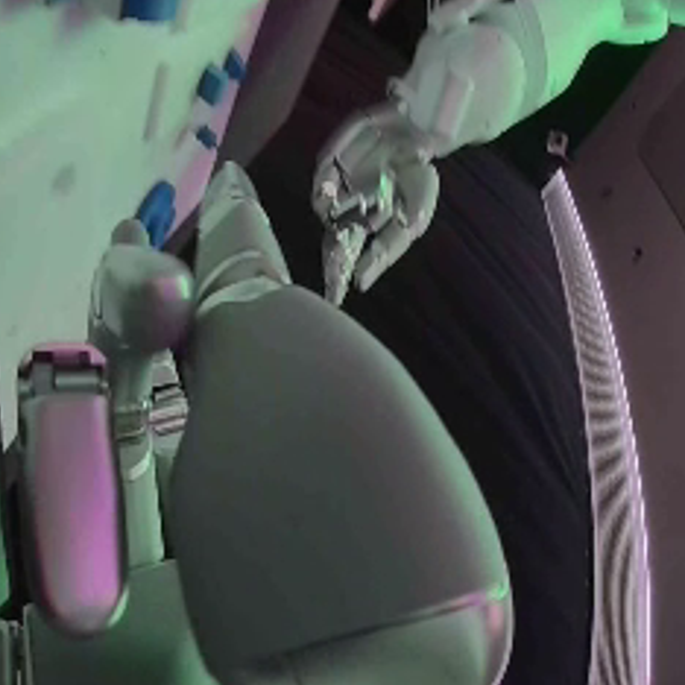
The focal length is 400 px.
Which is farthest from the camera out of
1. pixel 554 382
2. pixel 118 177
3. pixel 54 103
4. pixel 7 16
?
pixel 554 382

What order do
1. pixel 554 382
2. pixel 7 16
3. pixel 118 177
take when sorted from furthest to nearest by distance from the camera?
pixel 554 382
pixel 118 177
pixel 7 16

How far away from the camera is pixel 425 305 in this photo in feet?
4.502

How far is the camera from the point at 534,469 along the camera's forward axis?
147.9 centimetres

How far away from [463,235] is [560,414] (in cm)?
80.7

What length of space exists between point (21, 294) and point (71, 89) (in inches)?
3.99

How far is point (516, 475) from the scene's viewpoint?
1.397m

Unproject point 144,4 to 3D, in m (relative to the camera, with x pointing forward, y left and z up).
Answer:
(0.115, 0.069, 0.105)

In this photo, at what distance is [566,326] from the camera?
2.222 m

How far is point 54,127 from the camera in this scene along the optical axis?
132 millimetres

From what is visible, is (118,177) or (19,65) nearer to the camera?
(19,65)

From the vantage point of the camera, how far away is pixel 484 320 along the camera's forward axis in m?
1.596

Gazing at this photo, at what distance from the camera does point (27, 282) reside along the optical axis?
0.554ft

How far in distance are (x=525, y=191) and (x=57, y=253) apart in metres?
2.999

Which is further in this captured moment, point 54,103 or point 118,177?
point 118,177

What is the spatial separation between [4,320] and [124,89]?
127mm

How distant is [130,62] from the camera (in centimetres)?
16.5

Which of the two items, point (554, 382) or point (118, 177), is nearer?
point (118, 177)

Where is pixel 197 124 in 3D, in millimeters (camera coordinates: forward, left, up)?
(315, 124, 159)

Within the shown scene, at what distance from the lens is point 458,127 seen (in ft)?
1.094

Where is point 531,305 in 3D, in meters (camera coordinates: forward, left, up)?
(1.966, -0.978, 0.138)

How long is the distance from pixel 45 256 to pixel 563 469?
1.925m
